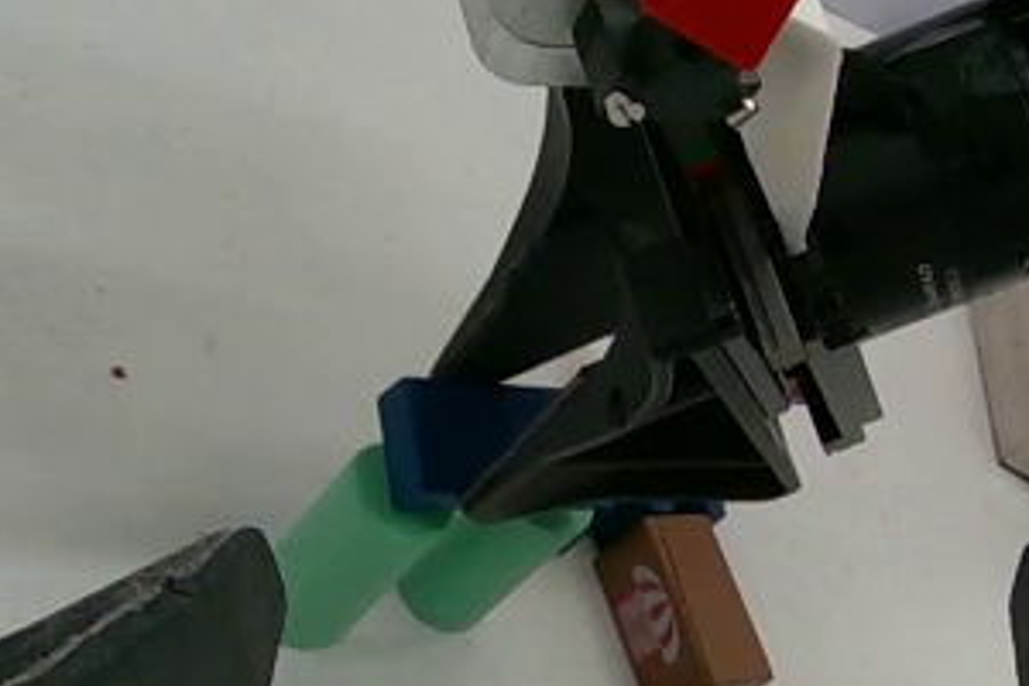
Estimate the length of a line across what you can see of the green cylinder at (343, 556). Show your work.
Physical size ~ 2.8 cm
Edge pixels: (302, 515), (382, 595)
Size in the image = sqrt((382 - 302)**2 + (595 - 515)**2) = 113 px
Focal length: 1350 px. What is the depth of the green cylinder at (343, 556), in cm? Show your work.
Distance = focal length * physical size / size in the image = 1350 * 2.8 / 113 = 33.5 cm
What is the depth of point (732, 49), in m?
0.176
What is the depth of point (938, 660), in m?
0.536
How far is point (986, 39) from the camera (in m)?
0.252
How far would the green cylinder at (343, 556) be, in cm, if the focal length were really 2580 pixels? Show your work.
Distance = focal length * physical size / size in the image = 2580 * 2.8 / 113 = 63.9 cm
